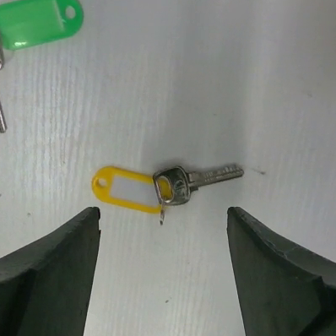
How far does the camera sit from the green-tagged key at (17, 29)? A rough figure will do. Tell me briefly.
The green-tagged key at (17, 29) sits 17cm from the camera.

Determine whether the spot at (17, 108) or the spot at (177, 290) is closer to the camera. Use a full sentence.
Between the spot at (177, 290) and the spot at (17, 108), the nearer to the camera turns out to be the spot at (17, 108).

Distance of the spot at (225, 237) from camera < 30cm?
yes

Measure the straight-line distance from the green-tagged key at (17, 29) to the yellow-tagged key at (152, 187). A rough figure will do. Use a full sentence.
The Euclidean distance from the green-tagged key at (17, 29) to the yellow-tagged key at (152, 187) measures 11cm.

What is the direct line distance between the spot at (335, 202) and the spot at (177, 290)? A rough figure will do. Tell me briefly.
Straight-line distance, the spot at (335, 202) to the spot at (177, 290): 12cm.

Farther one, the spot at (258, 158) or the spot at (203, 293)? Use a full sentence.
Comparing the spot at (203, 293) and the spot at (258, 158), the more distant object is the spot at (203, 293).

